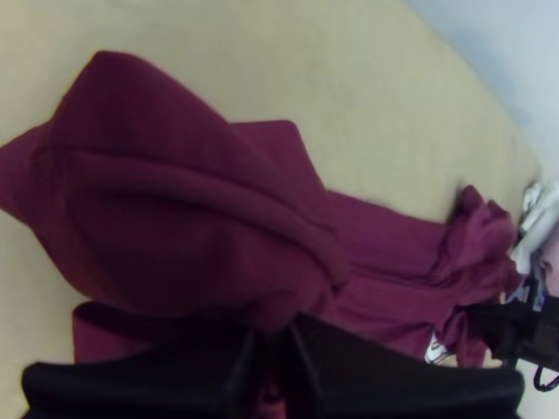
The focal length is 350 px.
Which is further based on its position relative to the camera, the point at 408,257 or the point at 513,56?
the point at 513,56

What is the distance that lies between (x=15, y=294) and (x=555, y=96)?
78.9 cm

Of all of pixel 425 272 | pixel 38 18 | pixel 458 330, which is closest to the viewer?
pixel 38 18

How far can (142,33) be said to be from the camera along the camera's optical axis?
164 millimetres

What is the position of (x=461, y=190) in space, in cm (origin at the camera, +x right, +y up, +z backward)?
(22.1, 2.5, -38.1)

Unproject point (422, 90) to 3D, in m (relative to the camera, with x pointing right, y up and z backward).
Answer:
(0.146, 0.123, -0.319)

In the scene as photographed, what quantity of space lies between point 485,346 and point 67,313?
19.04 inches

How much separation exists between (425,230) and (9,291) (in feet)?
1.12

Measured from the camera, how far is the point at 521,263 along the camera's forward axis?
51.9 centimetres

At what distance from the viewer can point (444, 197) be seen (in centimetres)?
35.7

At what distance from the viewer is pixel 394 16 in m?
0.29

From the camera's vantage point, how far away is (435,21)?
0.38 m

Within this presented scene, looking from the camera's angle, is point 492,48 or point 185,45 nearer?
point 185,45

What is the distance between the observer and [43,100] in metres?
0.14

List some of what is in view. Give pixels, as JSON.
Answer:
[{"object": "shirt", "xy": [185, 201]}]

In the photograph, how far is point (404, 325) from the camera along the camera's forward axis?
0.31m

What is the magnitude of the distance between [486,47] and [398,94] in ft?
0.87

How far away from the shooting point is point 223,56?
19.4 cm
